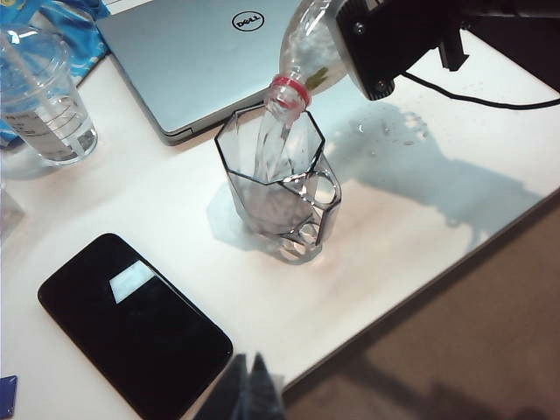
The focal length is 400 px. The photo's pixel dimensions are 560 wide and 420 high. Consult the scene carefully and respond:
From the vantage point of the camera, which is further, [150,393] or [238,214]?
[238,214]

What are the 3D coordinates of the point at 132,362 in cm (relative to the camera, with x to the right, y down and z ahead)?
(-11.8, 11.6, 30.4)

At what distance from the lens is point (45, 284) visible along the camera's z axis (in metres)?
0.336

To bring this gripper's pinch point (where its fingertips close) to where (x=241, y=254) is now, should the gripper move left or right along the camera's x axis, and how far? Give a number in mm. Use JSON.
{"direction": "left", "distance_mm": 33}

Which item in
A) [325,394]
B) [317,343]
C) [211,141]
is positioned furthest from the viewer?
[325,394]

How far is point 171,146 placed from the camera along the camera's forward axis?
16.75 inches

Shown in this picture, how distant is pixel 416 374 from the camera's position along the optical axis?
3.300 feet

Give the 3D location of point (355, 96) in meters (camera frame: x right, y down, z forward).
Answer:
(0.078, -0.131, 0.457)

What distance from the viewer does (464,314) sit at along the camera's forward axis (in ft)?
3.545

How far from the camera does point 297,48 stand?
28.8cm

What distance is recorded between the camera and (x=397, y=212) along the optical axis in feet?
1.239

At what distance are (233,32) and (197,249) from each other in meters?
0.282

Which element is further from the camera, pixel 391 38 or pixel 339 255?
pixel 339 255

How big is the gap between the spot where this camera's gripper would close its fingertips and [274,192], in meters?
0.196

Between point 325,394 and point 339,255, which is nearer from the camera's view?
point 339,255

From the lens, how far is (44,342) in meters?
0.322

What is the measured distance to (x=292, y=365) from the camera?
0.310 metres

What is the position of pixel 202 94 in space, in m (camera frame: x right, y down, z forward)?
(-0.093, -0.128, 0.434)

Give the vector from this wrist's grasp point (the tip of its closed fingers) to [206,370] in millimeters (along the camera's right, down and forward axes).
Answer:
(-52, 82, 206)

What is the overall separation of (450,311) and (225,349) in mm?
934

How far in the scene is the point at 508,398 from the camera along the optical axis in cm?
97.1

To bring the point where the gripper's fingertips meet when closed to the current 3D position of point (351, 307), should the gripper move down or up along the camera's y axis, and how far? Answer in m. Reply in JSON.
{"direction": "down", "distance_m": 0.043}

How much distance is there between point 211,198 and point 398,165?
0.630 feet

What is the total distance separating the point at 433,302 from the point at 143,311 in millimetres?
949

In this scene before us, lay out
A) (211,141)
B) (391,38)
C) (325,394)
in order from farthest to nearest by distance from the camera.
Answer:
(325,394) → (211,141) → (391,38)

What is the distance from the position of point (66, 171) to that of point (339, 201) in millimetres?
295

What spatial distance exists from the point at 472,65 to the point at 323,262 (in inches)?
12.50
